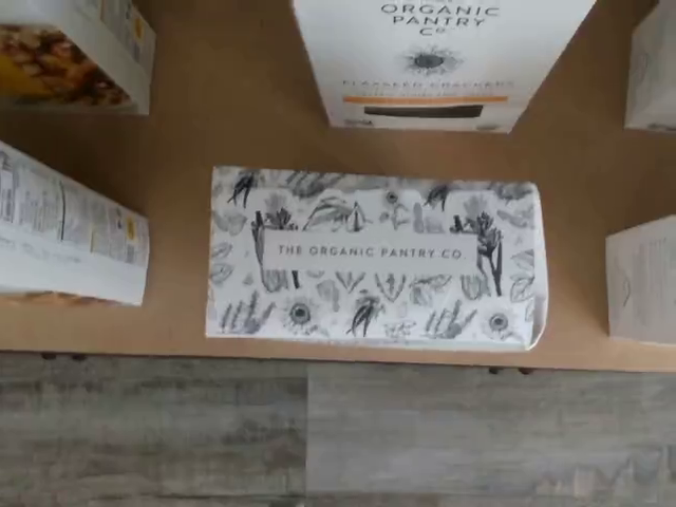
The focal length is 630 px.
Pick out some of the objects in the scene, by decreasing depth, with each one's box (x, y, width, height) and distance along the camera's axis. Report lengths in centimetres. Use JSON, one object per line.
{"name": "white food box", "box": [625, 0, 51, 133], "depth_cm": 37.3}
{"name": "white food box", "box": [606, 215, 70, 129], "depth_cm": 35.0}
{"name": "white food box", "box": [0, 0, 156, 115], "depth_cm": 33.4}
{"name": "white food box", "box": [294, 0, 301, 132], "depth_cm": 31.2}
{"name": "white food box", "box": [0, 143, 149, 162], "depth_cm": 30.0}
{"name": "white food box", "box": [206, 167, 342, 185], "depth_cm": 22.8}

